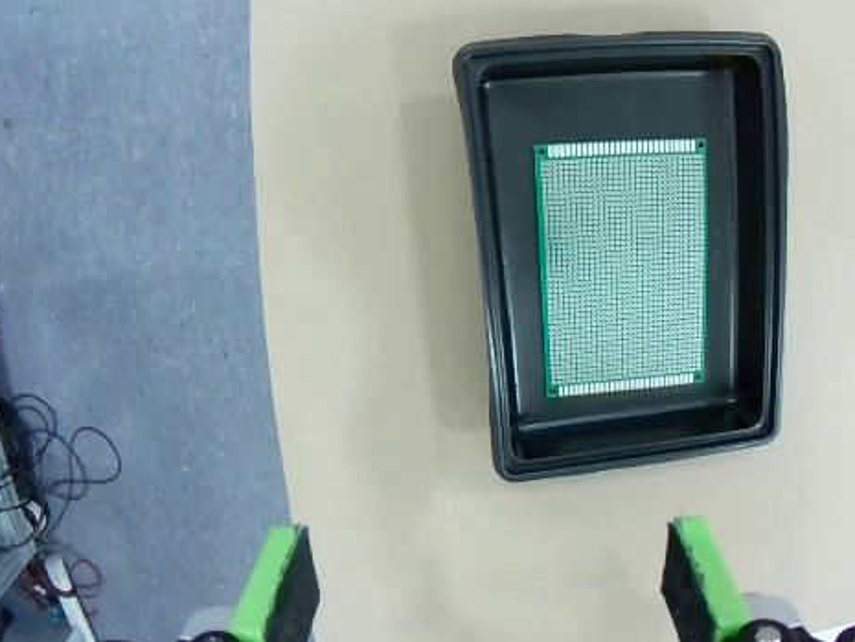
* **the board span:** 119 millimeters
